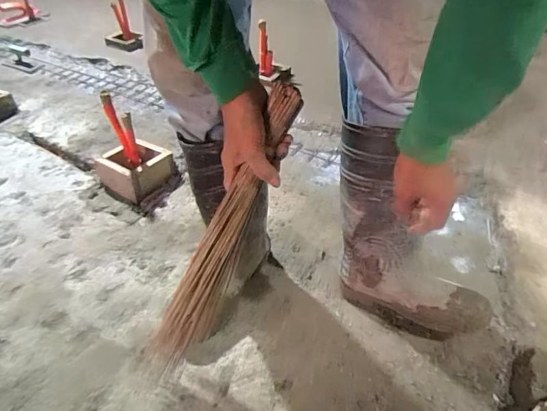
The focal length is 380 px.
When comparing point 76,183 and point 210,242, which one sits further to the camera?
point 76,183

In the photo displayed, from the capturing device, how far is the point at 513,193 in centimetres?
101.7

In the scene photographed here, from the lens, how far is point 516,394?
25.66 inches

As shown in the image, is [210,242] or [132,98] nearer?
[210,242]

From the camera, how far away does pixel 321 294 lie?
0.81m

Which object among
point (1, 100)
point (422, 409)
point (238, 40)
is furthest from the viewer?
point (1, 100)

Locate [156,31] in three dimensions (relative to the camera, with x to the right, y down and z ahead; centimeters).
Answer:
(-14.7, -22.0, 48.5)

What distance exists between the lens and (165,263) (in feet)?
2.86

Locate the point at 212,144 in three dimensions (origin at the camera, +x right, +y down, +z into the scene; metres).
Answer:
(-0.091, -0.091, 0.578)

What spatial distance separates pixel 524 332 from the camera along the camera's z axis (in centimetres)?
71.9

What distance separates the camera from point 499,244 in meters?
0.90

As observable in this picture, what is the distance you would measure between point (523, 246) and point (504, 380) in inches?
13.15

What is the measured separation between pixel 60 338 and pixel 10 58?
1.65m

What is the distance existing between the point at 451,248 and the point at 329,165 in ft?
1.35

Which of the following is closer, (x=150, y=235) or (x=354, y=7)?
(x=354, y=7)

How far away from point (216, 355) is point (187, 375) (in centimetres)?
6.1

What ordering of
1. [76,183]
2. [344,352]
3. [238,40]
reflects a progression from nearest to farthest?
[238,40]
[344,352]
[76,183]

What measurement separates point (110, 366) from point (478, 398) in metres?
0.65

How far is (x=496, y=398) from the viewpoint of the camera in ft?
2.15

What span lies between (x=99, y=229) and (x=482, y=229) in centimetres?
96.1

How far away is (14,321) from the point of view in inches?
29.92

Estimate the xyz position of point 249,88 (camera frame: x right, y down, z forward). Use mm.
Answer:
(-28, -139, 456)

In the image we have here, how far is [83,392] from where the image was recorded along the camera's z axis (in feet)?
2.16
